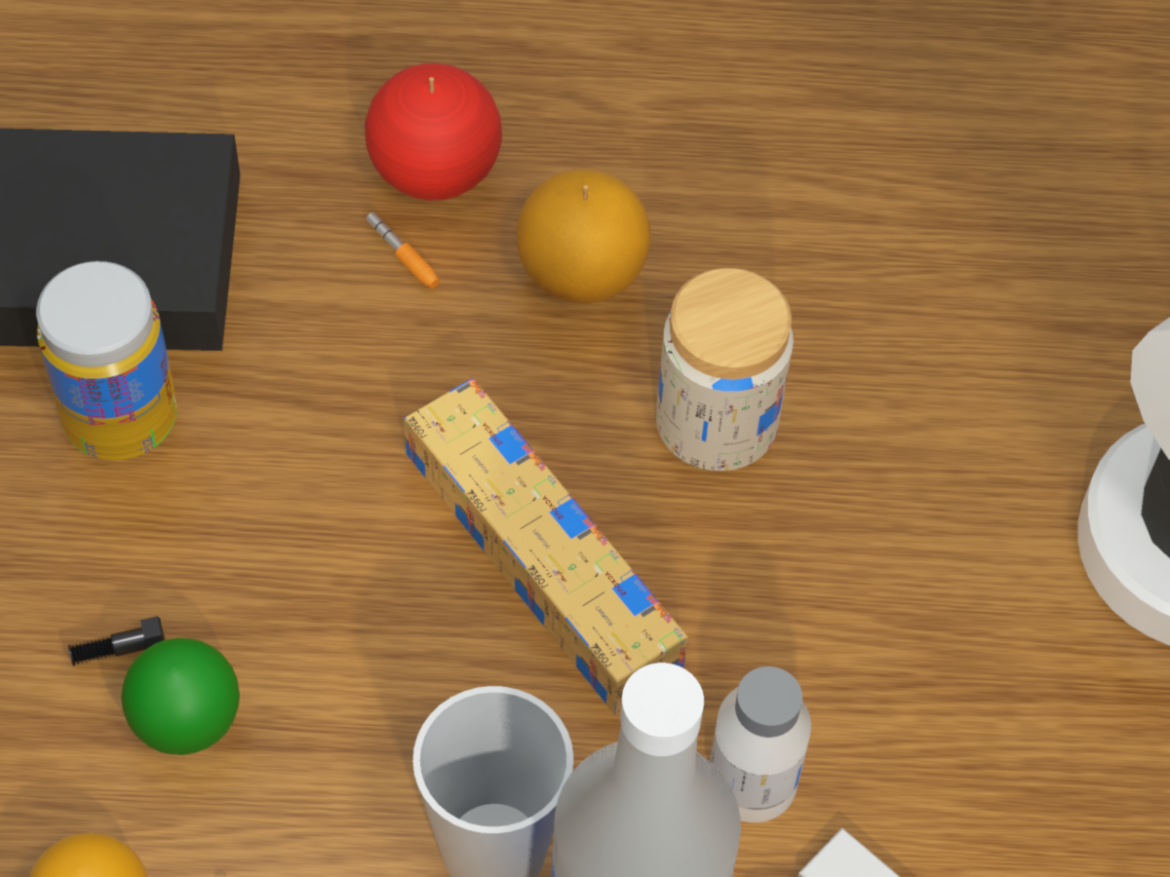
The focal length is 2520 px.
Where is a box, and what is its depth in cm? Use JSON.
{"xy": [541, 541], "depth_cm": 126.1}
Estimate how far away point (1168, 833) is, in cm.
122.9
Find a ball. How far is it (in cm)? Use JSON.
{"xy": [180, 696], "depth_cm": 119.4}
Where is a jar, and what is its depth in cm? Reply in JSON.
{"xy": [106, 361], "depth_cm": 124.3}
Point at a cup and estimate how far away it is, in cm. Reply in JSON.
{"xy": [492, 781], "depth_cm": 120.5}
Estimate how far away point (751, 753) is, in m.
1.167
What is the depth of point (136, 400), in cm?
127.7
